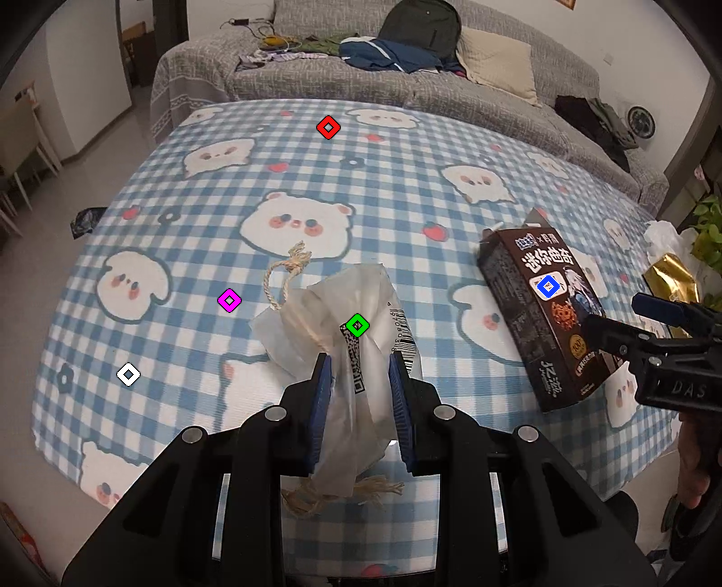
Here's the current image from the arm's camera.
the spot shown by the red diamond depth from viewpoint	343mm
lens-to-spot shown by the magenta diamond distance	195mm
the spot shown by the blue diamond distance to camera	179mm
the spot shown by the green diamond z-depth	123mm
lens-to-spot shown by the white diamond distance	152mm
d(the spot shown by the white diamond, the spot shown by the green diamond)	184mm
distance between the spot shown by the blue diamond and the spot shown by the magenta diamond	245mm
